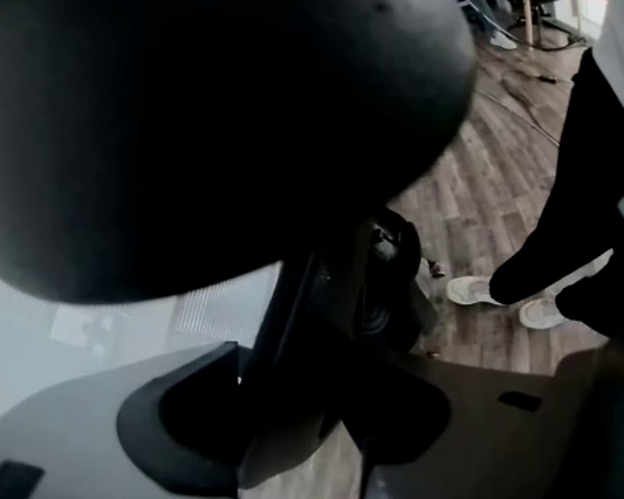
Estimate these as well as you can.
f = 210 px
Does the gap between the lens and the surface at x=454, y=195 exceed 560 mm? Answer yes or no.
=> yes
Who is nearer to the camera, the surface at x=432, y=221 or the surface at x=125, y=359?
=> the surface at x=125, y=359
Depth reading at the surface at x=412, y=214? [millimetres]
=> 1144 mm
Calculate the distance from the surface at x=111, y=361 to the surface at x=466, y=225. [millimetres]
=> 1781 mm
